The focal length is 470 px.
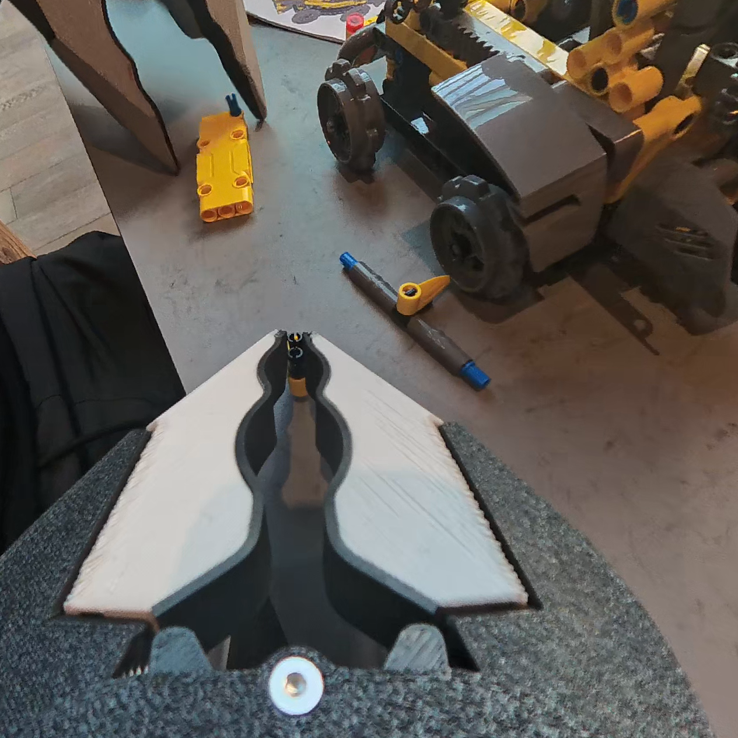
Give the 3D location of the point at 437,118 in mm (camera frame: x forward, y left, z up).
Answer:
(182, -22, 91)

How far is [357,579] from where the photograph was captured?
69mm

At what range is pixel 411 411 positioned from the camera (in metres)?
0.104

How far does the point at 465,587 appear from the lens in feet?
0.223

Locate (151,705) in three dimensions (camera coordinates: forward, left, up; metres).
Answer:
(0.045, 0.023, -0.036)

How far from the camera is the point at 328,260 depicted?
0.614 ft

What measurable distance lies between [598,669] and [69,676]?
0.064 metres

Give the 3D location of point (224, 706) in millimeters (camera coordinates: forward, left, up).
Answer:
(47, 16, -36)

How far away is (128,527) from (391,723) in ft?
0.152

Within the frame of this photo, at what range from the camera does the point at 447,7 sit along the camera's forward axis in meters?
0.156

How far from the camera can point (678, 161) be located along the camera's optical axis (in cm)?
13.3

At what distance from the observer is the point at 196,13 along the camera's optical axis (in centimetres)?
20.5

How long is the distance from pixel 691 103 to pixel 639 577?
0.119m

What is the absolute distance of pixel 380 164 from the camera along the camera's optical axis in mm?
211

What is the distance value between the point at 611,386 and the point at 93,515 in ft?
0.482

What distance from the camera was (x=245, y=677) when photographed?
0.165 feet

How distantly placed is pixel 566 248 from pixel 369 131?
0.298 ft
